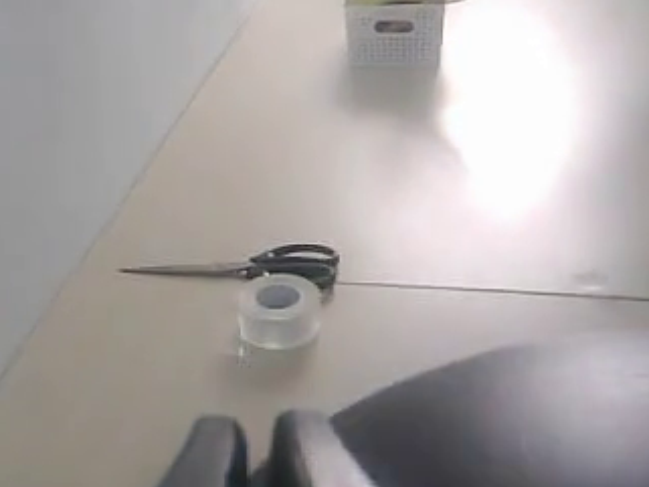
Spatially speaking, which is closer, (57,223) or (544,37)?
(57,223)

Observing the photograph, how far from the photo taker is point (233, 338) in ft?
2.31

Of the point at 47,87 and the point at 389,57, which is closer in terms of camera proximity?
the point at 47,87

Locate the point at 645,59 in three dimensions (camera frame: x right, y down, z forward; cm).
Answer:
(34.2, -19.7, 109.8)

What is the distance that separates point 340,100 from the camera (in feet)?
3.49

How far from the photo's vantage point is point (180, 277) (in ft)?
2.54

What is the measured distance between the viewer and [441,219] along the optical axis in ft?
2.73

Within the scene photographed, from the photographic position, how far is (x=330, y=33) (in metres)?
1.24

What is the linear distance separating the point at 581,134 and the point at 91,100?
0.46m

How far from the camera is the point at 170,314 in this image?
733mm

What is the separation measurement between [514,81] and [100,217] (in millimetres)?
482

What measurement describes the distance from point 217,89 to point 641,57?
1.511 feet

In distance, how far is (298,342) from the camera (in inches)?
26.99

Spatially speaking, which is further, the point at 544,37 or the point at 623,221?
the point at 544,37

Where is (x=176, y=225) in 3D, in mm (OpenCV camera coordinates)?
(-126, -16, 844)

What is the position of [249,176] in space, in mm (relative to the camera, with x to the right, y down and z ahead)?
(-69, -62, 916)

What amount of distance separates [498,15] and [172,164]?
521mm

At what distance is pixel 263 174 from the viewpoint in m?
0.92

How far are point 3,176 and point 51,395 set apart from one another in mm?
150

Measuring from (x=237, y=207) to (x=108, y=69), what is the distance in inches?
6.30

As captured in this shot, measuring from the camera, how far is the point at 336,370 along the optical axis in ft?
2.17
